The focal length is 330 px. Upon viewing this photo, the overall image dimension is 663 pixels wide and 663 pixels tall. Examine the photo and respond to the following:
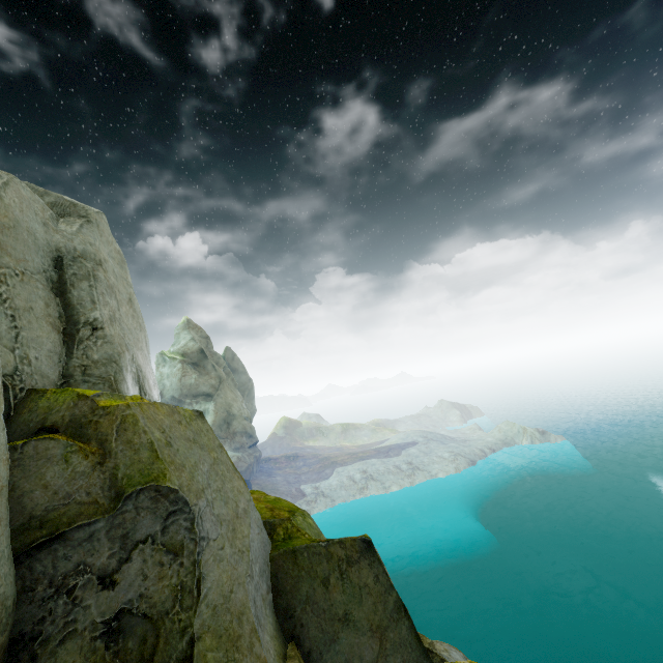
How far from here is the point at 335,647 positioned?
8.29 metres

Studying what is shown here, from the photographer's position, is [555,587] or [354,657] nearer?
[354,657]

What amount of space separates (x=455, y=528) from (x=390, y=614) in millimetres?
32876

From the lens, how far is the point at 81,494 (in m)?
6.21

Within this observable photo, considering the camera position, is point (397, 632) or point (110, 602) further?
point (397, 632)

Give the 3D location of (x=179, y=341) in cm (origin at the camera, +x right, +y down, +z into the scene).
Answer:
(-2734, 177, 5972)

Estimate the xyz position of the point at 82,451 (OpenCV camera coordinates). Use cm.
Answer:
(-501, 241, 667)

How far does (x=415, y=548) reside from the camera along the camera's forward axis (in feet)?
118

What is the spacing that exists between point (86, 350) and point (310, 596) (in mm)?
9605

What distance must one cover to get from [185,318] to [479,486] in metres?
57.5

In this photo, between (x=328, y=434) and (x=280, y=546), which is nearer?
(x=280, y=546)

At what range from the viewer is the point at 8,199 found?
8805 mm

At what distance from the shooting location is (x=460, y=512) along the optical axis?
39875 millimetres

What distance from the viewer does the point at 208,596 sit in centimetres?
652

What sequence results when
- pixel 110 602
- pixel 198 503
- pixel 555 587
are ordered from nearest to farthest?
1. pixel 110 602
2. pixel 198 503
3. pixel 555 587

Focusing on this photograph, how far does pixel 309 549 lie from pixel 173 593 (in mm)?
4318

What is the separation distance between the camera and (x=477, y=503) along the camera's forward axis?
45938 mm

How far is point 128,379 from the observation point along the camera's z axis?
447 inches

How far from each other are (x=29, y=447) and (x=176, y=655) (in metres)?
4.54

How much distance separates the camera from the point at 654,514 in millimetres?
43938

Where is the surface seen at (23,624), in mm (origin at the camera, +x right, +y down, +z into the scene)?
(-4750, 4511, 5109)

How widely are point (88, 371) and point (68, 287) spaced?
107 inches

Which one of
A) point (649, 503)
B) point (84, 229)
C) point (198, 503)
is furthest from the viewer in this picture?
point (649, 503)
